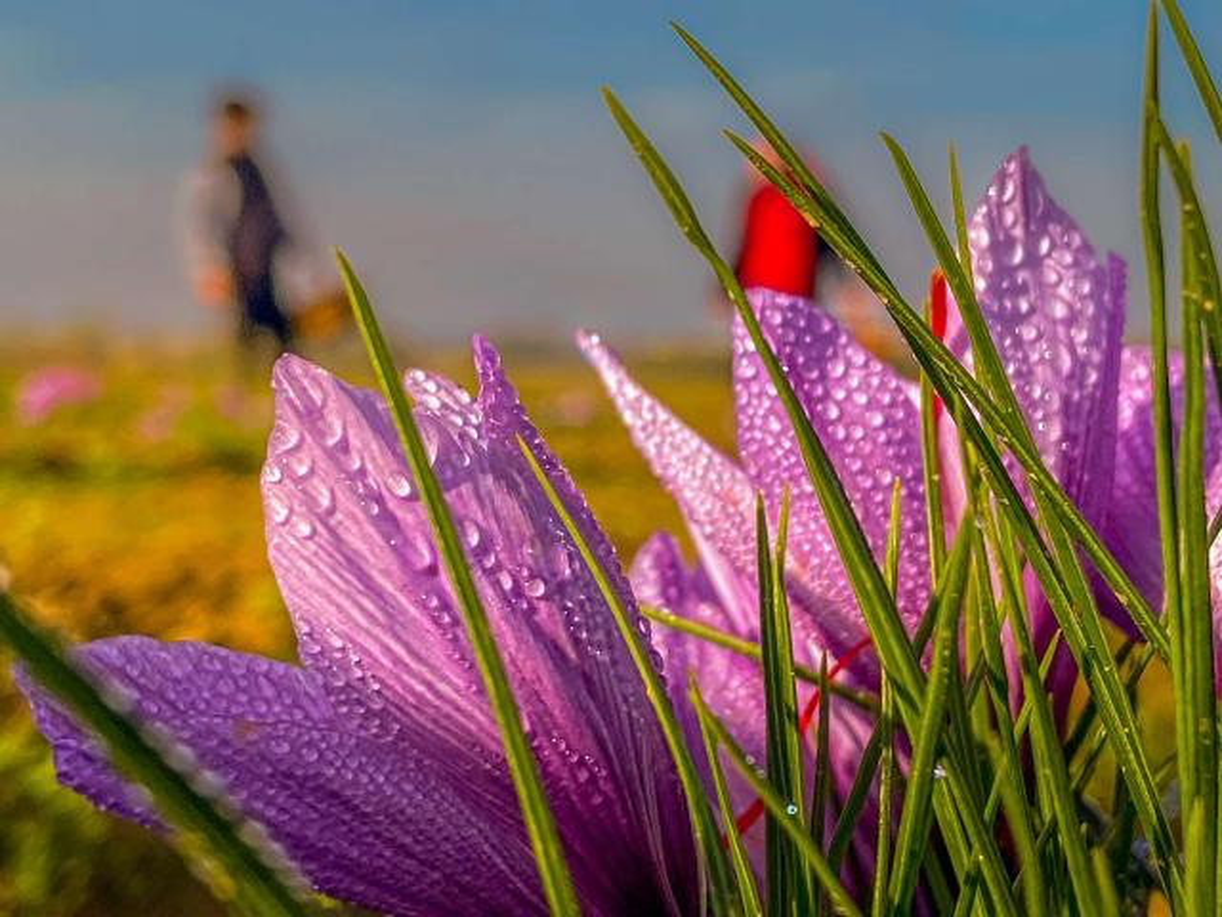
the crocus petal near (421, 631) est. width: 2.0 centimetres
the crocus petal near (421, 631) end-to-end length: 4.4 centimetres
